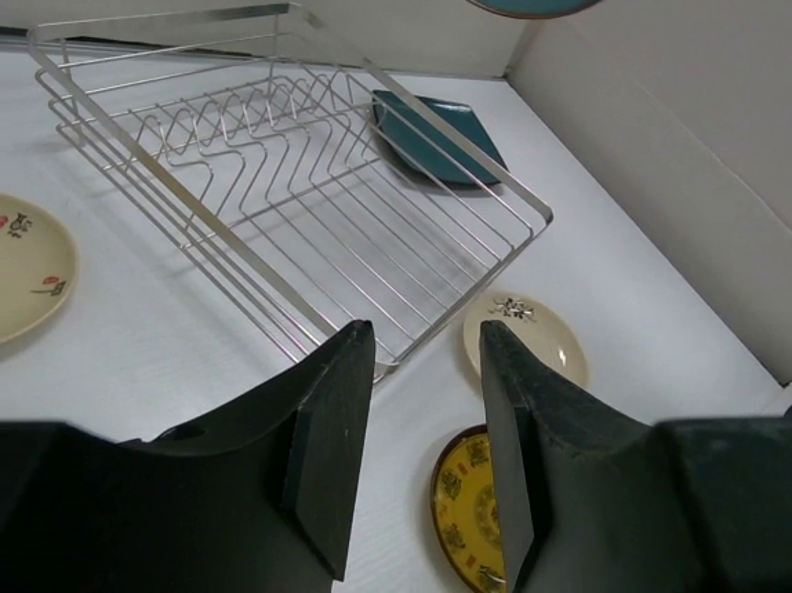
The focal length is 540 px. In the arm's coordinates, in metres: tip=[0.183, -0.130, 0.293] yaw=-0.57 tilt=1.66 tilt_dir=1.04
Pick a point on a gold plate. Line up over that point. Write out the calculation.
Gold plate: pixel (462, 509)
Spot straight below the gripper: (247, 588)
Error right in the image ≈ 0.148 m
Error up in the image ≈ 0.069 m
Image right, in the arm's axes = (cos(yaw), sin(yaw)) = (cos(-0.57), sin(-0.57)) = (0.842, -0.540)
Image up, in the arm's axes = (-sin(yaw), cos(yaw)) = (0.540, 0.842)
Move = error right × image right + error up × image up = 0.148 × (0.842, -0.540) + 0.069 × (0.540, 0.842) = (0.162, -0.022) m
Goal = tip + move = (0.183, -0.130) + (0.162, -0.022) = (0.345, -0.152) m
Distance to move = √(0.162² + (-0.022)²) = 0.163 m
Lined up already (within 0.02 m)? 0.163 ≥ 0.02, so no
